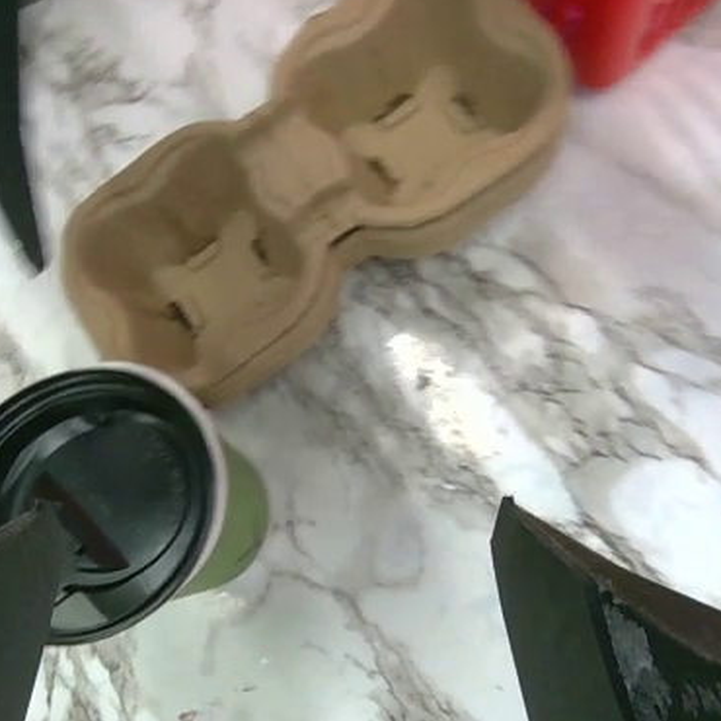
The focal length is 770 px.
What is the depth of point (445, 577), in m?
0.328
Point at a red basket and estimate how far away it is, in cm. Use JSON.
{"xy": [614, 8], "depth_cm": 28.2}
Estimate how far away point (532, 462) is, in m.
0.328
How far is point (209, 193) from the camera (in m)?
0.338
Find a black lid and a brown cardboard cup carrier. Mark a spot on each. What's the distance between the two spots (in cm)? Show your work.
Black lid: pixel (98, 441), depth ≈ 25.9 cm
Brown cardboard cup carrier: pixel (410, 119), depth ≈ 33.9 cm
Gap across the image ≈ 18.4 cm
Depth gap = 33.9 - 25.9 = 8.0 cm
Straight-line distance = √(gap across the image² + depth gap²) = √(18.4² + 8.0²) = 20.1 cm
